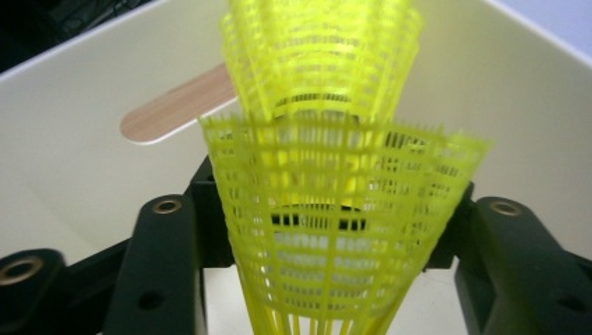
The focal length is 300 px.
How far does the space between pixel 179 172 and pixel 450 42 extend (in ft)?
0.499

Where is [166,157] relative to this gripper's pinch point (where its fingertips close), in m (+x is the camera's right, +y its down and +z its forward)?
(-0.077, -0.001, 0.061)

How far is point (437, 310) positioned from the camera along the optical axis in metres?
0.183

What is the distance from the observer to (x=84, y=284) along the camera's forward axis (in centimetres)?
6.7

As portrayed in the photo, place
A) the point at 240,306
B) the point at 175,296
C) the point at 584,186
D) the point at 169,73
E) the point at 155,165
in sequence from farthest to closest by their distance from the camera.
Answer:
the point at 240,306
the point at 155,165
the point at 169,73
the point at 584,186
the point at 175,296

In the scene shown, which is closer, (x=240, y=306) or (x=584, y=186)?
(x=584, y=186)

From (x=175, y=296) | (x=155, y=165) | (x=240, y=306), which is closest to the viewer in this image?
(x=175, y=296)

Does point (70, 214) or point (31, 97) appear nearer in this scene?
point (31, 97)

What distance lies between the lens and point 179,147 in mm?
170

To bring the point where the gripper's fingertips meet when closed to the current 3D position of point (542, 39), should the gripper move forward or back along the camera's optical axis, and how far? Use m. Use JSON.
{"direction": "back", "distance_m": 0.022}

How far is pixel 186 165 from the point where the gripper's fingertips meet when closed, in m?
0.100

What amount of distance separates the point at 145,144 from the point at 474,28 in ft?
0.505

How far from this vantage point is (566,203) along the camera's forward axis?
0.120 metres

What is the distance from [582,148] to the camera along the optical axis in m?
0.101

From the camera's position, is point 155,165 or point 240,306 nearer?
point 155,165

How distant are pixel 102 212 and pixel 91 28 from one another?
167.7 centimetres

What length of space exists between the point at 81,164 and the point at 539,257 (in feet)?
0.571

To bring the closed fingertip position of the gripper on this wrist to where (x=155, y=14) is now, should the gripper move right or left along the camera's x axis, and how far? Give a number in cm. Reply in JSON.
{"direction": "left", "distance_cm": 5.8}

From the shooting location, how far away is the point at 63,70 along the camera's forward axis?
11.2 centimetres

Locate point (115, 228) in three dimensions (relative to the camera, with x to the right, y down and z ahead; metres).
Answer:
(-0.106, 0.035, 0.177)

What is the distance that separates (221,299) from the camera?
197mm

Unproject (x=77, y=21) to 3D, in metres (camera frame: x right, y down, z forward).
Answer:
(-1.064, -0.713, 1.463)

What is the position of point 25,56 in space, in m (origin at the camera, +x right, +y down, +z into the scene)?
(-0.878, -0.363, 0.979)

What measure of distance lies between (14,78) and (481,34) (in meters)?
0.161

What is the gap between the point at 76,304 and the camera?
6.4cm

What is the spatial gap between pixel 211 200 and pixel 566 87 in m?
0.108

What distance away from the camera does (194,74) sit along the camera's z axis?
0.467 ft
